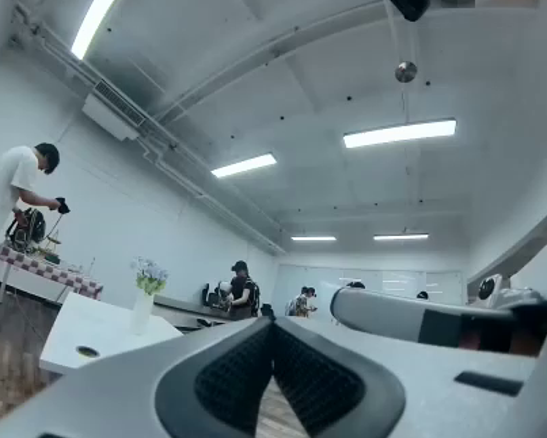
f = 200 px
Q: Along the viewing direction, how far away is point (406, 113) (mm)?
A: About 1798 millimeters.
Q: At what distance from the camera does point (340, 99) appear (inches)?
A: About 95.5 inches.
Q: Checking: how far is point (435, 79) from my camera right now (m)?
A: About 1.773 meters.
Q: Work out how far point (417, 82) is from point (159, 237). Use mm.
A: About 4624 millimeters.
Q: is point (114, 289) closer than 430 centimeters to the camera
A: Yes.
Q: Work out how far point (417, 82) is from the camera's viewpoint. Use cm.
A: About 188.6 centimeters.
